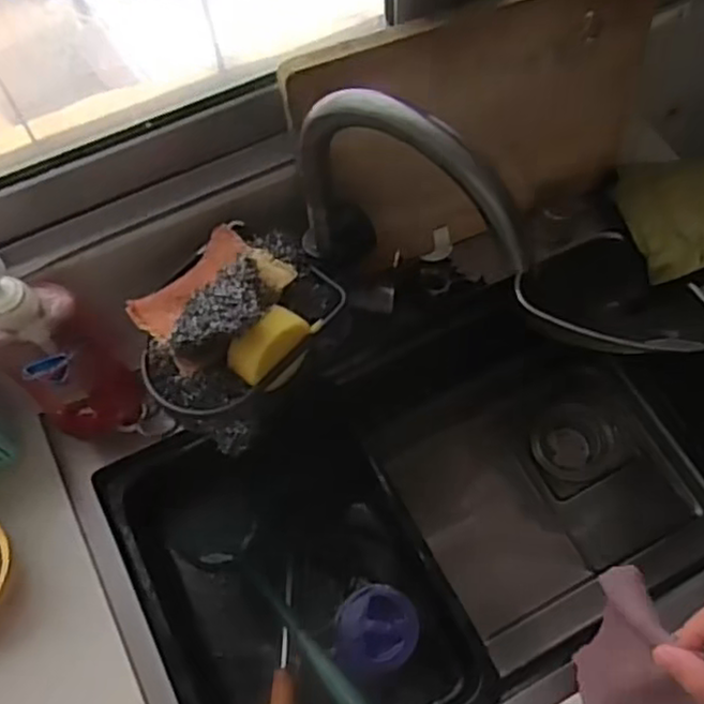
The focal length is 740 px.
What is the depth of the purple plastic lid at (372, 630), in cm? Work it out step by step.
Edges: (377, 583), (377, 676)
Real span ≈ 9.1 cm
Span in the image = 676 - 583 = 93 px
Distance = focal length × real span / span in the image = 740 × 9.1 / 93 = 72.4 cm
